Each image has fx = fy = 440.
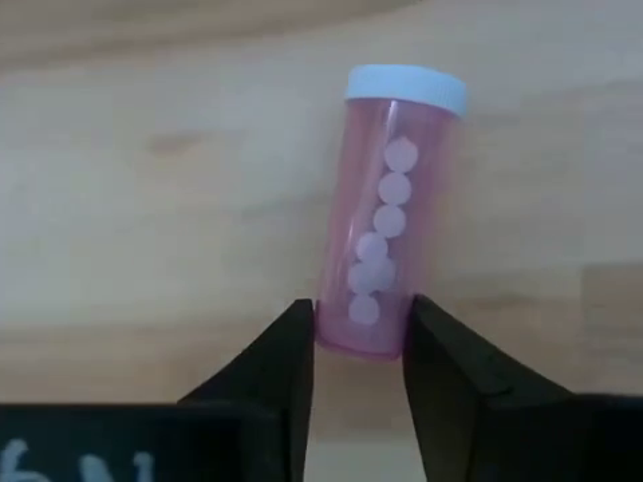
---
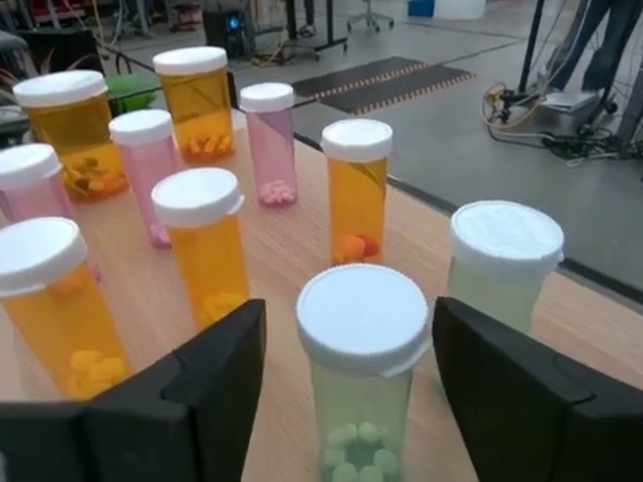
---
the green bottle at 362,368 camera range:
8.1 centimeters
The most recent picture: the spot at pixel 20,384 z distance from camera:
32.7 centimeters
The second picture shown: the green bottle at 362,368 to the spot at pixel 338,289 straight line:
1.8 centimeters
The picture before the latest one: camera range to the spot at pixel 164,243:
11.8 centimeters
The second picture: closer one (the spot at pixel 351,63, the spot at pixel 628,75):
the spot at pixel 628,75
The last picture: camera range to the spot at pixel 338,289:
9.2 centimeters
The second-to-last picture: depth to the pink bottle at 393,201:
9.6 centimeters
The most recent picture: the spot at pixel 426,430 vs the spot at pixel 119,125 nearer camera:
the spot at pixel 426,430
